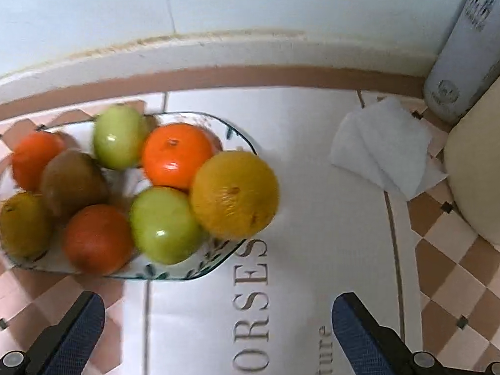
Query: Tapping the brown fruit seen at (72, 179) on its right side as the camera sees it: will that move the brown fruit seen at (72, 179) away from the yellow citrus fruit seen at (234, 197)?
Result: yes
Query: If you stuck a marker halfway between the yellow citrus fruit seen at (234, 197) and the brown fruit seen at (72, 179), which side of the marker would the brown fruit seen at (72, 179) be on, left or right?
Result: left
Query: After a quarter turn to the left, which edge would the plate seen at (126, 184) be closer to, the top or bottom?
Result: bottom
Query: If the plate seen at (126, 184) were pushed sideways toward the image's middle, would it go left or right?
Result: right
